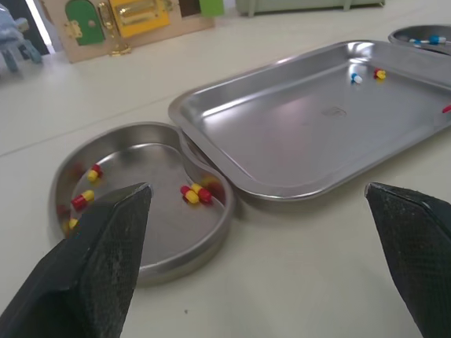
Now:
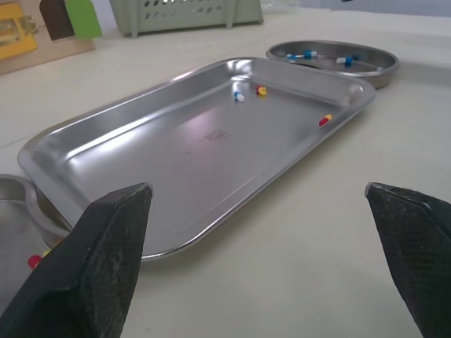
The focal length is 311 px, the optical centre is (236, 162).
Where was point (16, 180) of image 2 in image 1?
[169, 127]
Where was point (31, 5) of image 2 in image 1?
out of view
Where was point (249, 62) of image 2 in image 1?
[370, 45]
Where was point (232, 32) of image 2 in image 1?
[349, 14]
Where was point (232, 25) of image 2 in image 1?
[350, 7]
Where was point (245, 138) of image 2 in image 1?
[362, 117]
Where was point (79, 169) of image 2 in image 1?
[211, 127]
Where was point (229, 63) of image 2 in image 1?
[350, 45]
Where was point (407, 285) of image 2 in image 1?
on the gripper
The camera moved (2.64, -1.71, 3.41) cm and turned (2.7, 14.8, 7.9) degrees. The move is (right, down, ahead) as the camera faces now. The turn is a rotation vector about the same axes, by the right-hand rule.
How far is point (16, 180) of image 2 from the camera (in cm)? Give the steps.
In image 1: (169, 127)
Lens distortion: too large to triangulate
Depth by eye ~ 21.4 cm
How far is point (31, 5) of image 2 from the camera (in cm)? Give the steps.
In image 1: out of view, so can't triangulate
Depth by eye ~ 49.3 cm
